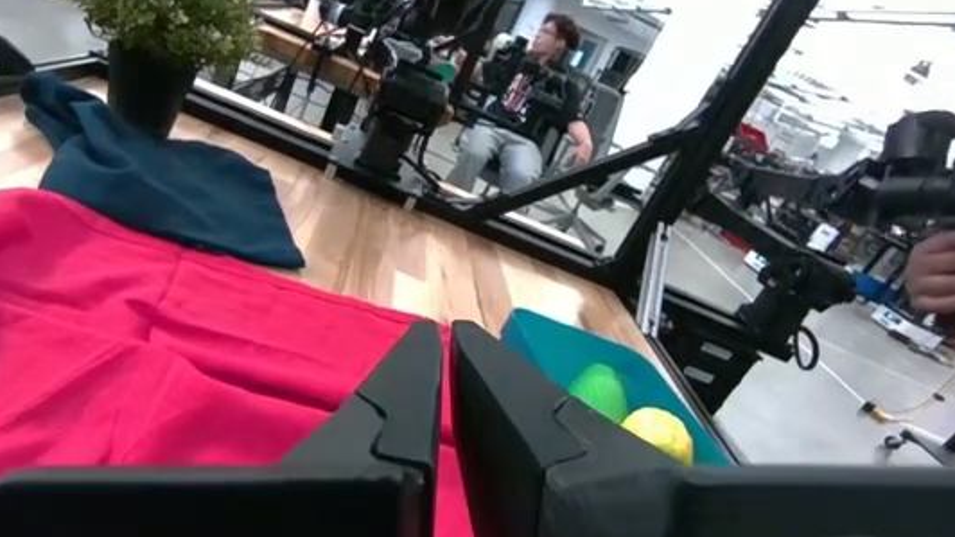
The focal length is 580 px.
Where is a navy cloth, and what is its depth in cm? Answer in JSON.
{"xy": [171, 187], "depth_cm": 49.6}
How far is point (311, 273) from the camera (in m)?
0.496
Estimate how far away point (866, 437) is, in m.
3.281
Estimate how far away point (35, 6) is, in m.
3.819
